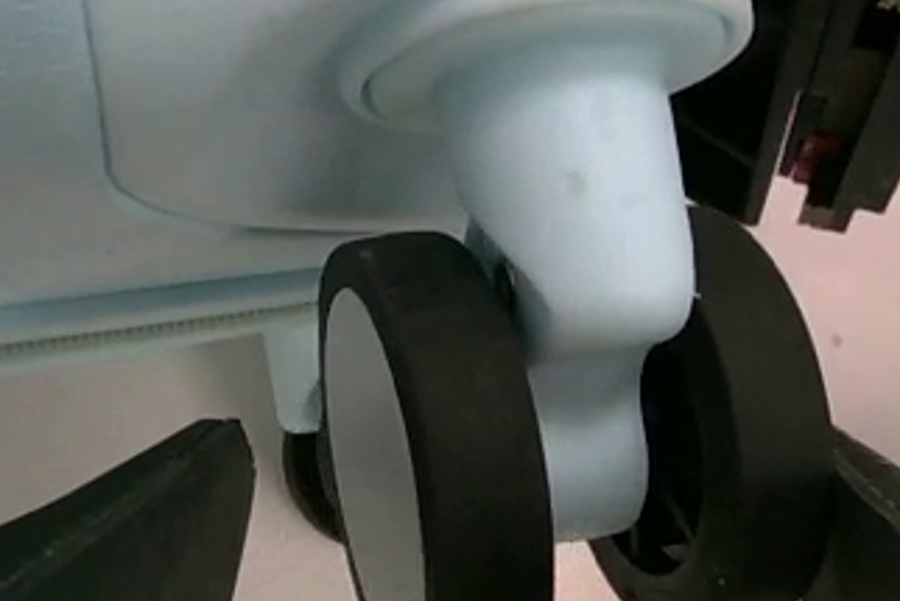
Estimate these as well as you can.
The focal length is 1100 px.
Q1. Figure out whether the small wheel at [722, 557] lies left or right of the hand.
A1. right

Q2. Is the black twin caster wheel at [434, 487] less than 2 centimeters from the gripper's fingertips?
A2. no

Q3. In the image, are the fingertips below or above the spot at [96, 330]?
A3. below

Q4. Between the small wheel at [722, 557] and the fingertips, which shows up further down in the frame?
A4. the small wheel at [722, 557]

